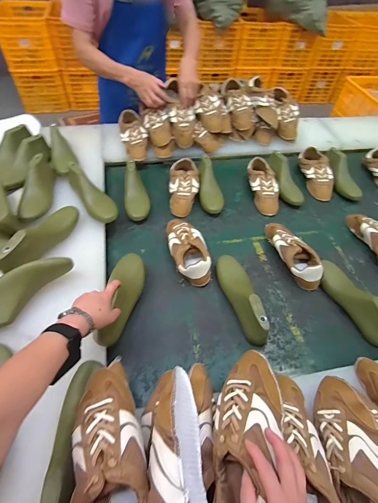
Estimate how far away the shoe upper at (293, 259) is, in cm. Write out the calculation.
Edge pixels: (271, 222), (316, 289)
True span ≈ 23.8 cm
Span in the image = √((316 − 271)² + (289 − 222)²) = 81 px
Focal length ≈ 270 px
Depth = focal length × true span / span in the image = 270 × 23.8 / 81 = 79.3 cm
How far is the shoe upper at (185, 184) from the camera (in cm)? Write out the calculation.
Edge pixels: (184, 158), (184, 217)
True span ≈ 20.9 cm
Span in the image = 217 − 158 = 59 px
Depth = focal length × true span / span in the image = 270 × 20.9 / 59 = 95.6 cm
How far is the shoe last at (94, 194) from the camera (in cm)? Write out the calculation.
Edge pixels: (67, 173), (114, 221)
True span ≈ 20.1 cm
Span in the image = √((114 − 67)² + (221 − 173)²) = 67 px
Depth = focal length × true span / span in the image = 270 × 20.1 / 67 = 81.0 cm
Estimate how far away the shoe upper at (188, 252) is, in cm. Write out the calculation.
Edge pixels: (174, 218), (202, 287)
True span ≈ 21.3 cm
Span in the image = √((202 − 174)² + (287 − 218)²) = 74 px
Depth = focal length × true span / span in the image = 270 × 21.3 / 74 = 77.7 cm
